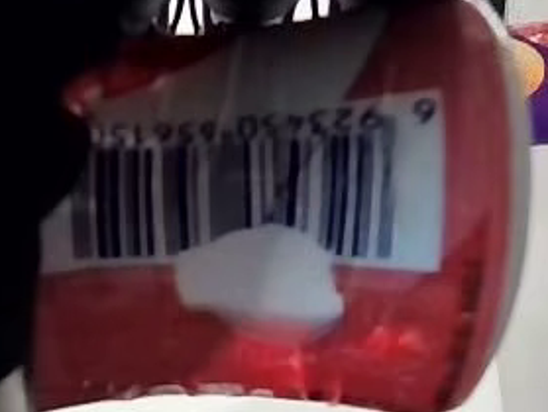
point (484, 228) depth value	0.082 m.
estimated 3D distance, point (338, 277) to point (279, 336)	0.012 m.
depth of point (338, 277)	0.082 m.
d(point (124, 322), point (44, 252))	0.015 m.
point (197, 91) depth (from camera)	0.082 m.
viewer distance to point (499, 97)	0.078 m.
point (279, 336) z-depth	0.085 m.
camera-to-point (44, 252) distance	0.075 m.
